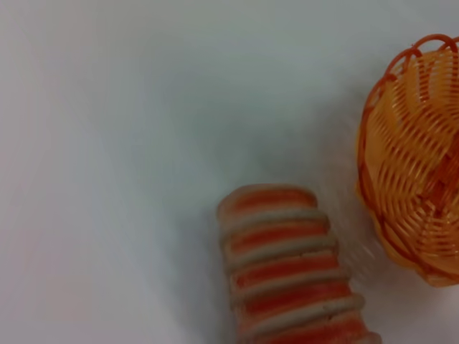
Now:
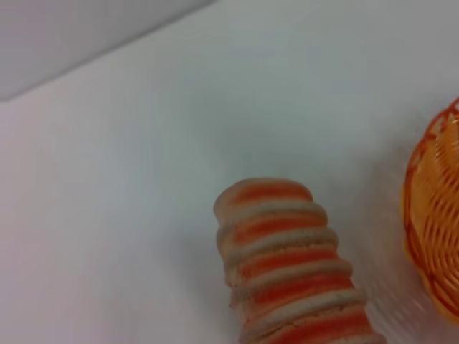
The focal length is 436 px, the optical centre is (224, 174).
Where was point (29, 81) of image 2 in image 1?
out of view
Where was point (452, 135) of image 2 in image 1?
[414, 80]
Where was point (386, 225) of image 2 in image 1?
[341, 172]
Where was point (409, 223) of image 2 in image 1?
[362, 165]
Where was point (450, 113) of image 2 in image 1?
[413, 55]
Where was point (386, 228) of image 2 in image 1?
[341, 175]
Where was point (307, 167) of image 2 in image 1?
[263, 110]
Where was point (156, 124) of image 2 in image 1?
[100, 58]
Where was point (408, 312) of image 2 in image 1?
[358, 259]
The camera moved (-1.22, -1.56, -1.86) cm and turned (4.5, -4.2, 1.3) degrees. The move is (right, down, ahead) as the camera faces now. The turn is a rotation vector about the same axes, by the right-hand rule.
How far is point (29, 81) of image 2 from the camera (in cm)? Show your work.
Same point in image 1: out of view, so can't triangulate
Depth ≈ 32.1 cm
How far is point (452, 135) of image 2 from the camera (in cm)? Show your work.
Same point in image 1: (414, 80)
Lens distortion: small
Corrected for the turn = (414, 80) rotated by (-4.5, 4.2, -1.3) degrees = (448, 108)
Shift in y = 108 − 135 = -27 px
Pixels from centre = 108 − 174 = -66 px
Depth = (focal length × move down − pixels from centre × move ahead) / shift = (436 × (-1.56) − (-66) × (-1.86)) / (-27) = (-680.16 − 122.76) / (-27) = -802.92 / (-27) = 29.7 cm
